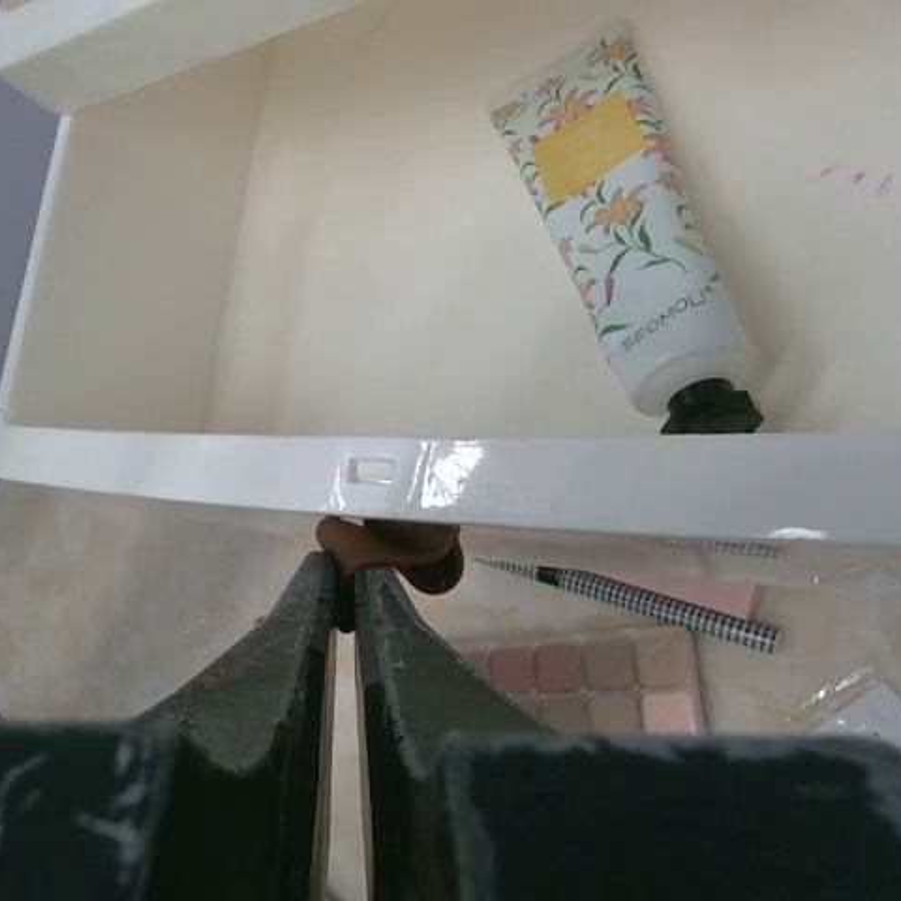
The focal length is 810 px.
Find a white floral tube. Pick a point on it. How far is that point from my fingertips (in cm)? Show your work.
Where the fingertips would meet: pixel (348, 568), depth ≈ 14.9 cm
White floral tube: pixel (577, 121), depth ≈ 19.2 cm
Ahead = object depth - fingertip depth = 19.2 - 14.9 = 4.3 cm
Right of the fingertips ≈ 5.3 cm
Down from the fingertips ≈ -10.0 cm
Distance = sqrt(ahead^2 + right^2 + down^2) = sqrt(4.3^2 + 5.3^2 + (-10.0)^2) = 12.1 cm
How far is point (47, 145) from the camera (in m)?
0.581
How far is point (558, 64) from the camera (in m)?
0.204
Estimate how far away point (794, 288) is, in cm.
16.4
